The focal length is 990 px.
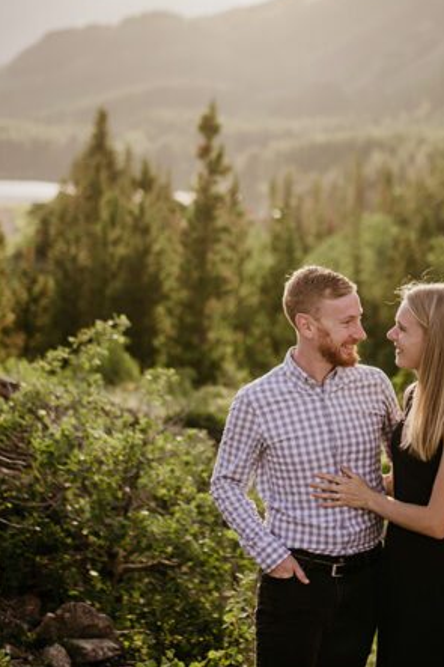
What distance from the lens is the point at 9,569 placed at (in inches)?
329

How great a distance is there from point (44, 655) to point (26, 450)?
6.66ft

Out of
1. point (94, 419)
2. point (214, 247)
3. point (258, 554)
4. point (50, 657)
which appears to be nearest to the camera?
point (258, 554)

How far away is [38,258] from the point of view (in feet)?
202

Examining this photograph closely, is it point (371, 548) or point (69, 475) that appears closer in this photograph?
point (371, 548)

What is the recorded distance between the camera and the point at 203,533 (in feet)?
28.5

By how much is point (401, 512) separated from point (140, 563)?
13.6ft

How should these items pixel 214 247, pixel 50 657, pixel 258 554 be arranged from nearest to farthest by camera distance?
pixel 258 554
pixel 50 657
pixel 214 247

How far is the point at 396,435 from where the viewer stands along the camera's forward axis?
499cm

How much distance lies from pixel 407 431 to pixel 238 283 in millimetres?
36329

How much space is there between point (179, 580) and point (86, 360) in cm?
219

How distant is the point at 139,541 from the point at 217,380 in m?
31.5

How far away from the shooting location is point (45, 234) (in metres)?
58.5

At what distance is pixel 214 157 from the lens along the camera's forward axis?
41.6 meters

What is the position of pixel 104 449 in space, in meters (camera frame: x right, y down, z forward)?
(-0.94, 0.93, 8.27)

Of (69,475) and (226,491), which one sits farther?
(69,475)

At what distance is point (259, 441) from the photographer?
488 centimetres

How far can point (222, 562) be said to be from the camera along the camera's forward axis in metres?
8.41

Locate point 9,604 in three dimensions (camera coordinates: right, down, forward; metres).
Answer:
(-1.62, 2.07, 8.01)

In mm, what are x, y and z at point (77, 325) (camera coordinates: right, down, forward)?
(-5815, -358, 40879)

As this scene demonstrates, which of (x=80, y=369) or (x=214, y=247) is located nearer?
(x=80, y=369)

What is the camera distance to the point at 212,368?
39.8 meters

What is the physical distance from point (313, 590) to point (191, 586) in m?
3.80
